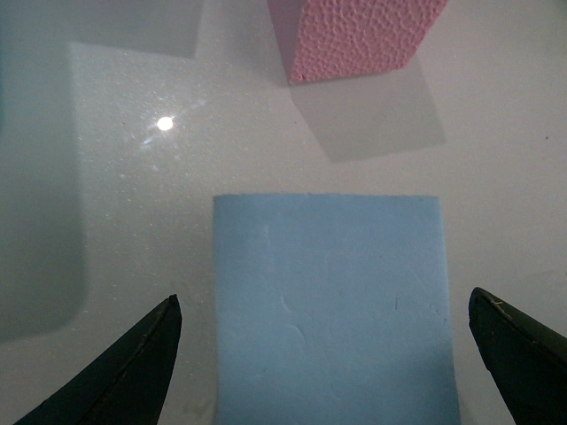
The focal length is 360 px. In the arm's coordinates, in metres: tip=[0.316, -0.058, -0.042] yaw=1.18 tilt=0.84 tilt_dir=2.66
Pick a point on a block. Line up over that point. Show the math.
Block: at (333, 331)
Spot straight below the gripper: (314, 292)
Error right in the image ≈ 0.000 m
Error up in the image ≈ -0.012 m
Image right, in the arm's axes = (cos(yaw), sin(yaw)) = (cos(1.18), sin(1.18)) = (0.381, 0.925)
Image up, in the arm's axes = (-sin(yaw), cos(yaw)) = (-0.925, 0.381)
Move = error right * image right + error up * image up = 0.000 * (0.381, 0.925) + (-0.012) * (-0.925, 0.381) = (0.011, -0.005) m
Target = tip + move = (0.316, -0.058) + (0.011, -0.005) = (0.327, -0.063) m
Length of the move = sqrt(0.011^2 + (-0.005)^2) = 0.012 m
Lined up before the move (within 0.02 m)? 0.012 < 0.02, so yes
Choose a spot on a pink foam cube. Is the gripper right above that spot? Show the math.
Pink foam cube: at (330, 39)
Spot straight below the gripper: (314, 292)
Error right in the image ≈ 0.010 m
Error up in the image ≈ 0.102 m
Image right, in the arm's axes = (cos(yaw), sin(yaw)) = (cos(1.18), sin(1.18)) = (0.381, 0.925)
Image up, in the arm's axes = (-sin(yaw), cos(yaw)) = (-0.925, 0.381)
Move = error right * image right + error up * image up = 0.010 * (0.381, 0.925) + 0.102 * (-0.925, 0.381) = (-0.091, 0.048) m
Target = tip + move = (0.316, -0.058) + (-0.091, 0.048) = (0.225, -0.010) m
Length of the move = sqrt((-0.091)^2 + 0.048^2) = 0.103 m
Lined up (within 0.02 m)? 0.103 >= 0.02, so no
